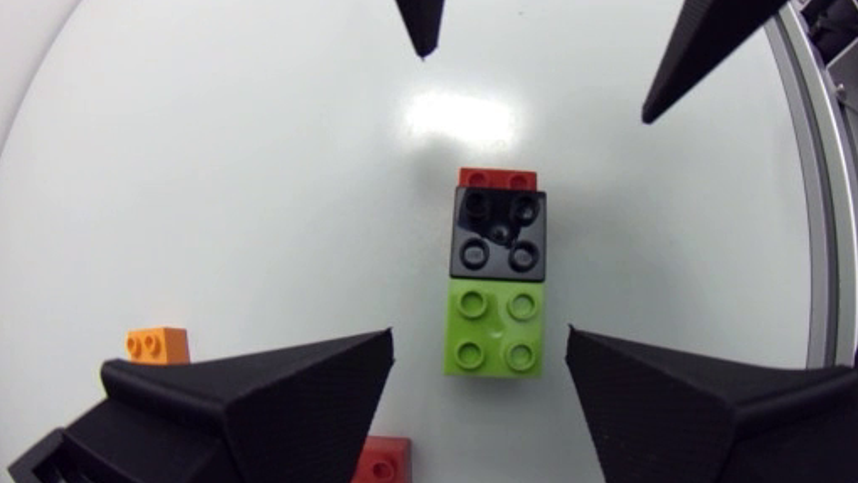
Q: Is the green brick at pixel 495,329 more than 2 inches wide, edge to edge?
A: no
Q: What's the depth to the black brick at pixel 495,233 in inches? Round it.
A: 5 inches
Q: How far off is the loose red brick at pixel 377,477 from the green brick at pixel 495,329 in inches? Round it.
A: 3 inches
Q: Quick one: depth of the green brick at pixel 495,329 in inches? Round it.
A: 5 inches
